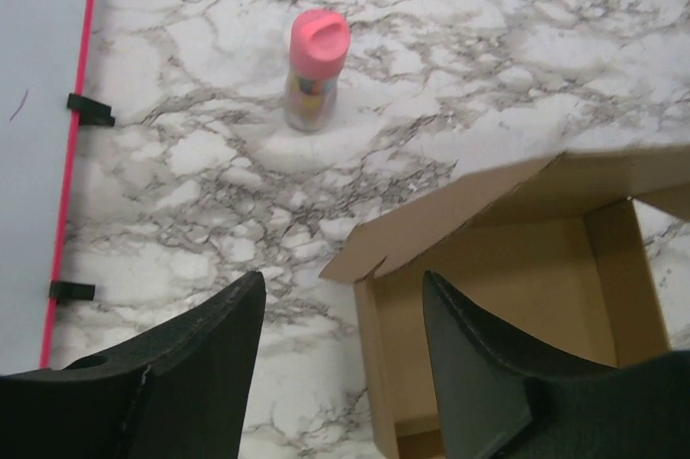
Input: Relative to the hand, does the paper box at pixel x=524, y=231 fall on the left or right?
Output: Right.
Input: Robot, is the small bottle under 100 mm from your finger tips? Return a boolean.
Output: False
